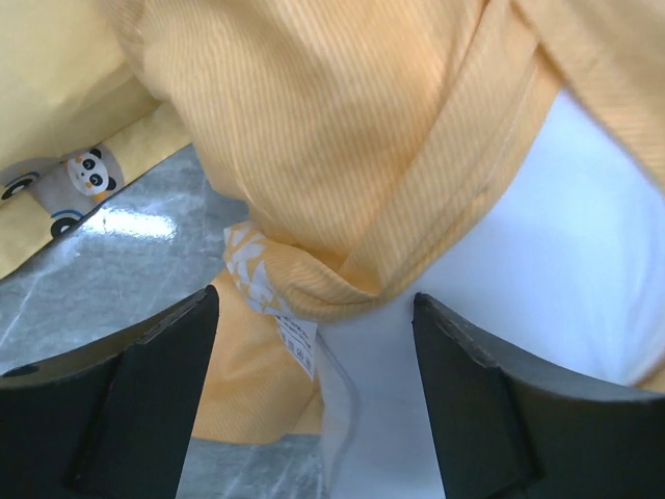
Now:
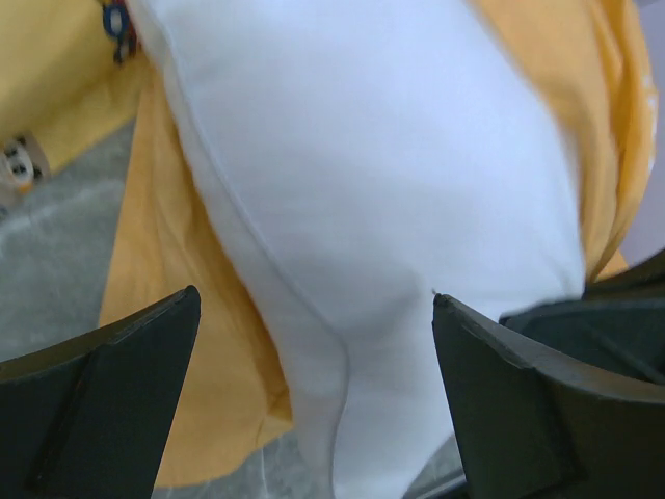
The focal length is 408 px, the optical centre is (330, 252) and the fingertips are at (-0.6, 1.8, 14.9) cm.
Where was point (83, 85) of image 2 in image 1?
[144, 98]
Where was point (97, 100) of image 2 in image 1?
[166, 115]
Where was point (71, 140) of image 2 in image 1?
[145, 154]
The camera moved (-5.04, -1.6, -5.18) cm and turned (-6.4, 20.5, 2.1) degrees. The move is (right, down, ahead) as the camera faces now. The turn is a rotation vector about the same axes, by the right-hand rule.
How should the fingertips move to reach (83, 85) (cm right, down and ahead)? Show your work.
Match in image 1: (144, 98)
Lens distortion: small
Corrected for the turn = (144, 98) rotated by (6.4, -20.5, -2.1) degrees = (-109, -1)
Parallax in x = -109 − 83 = -192 px
Pixels from centre = -109 − 330 = -439 px
Depth = (focal length × move right − pixels from centre × move ahead) ÷ parallax = (408 × (-5.04) − (-439) × (-5.18)) ÷ (-192) = (-2056.32 − 2274.02) ÷ (-192) = -4330.34 ÷ (-192) = 22.6 cm
Right of the camera ≈ -13.9 cm
Down from the camera ≈ -9.3 cm
From the fingertips = (right, down, depth) − fingertips = (-13.9, -9.3, 22.6) − (-0.6, 1.8, 14.9) = (-13.3, -11.1, 7.7) cm
Between the fingers? no
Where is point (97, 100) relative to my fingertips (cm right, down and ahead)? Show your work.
Match in image 1: (166, 115)
Lens distortion: small
Corrected for the turn = (166, 115) rotated by (6.4, -20.5, -2.1) degrees = (-68, 28)
Parallax in x = -68 − 97 = -165 px
Pixels from centre = -68 − 330 = -398 px
Depth = (focal length × move right − pixels from centre × move ahead) ÷ parallax = (408 × (-5.04) − (-398) × (-5.18)) ÷ (-165) = (-2056.32 − 2061.64) ÷ (-165) = -4117.96 ÷ (-165) = 25.0 cm
Right of the camera ≈ -14.5 cm
Down from the camera ≈ -9.4 cm
From the fingertips = (right, down, depth) − fingertips = (-14.5, -9.4, 25.0) − (-0.6, 1.8, 14.9) = (-13.9, -11.2, 10.1) cm
Between the fingers? no
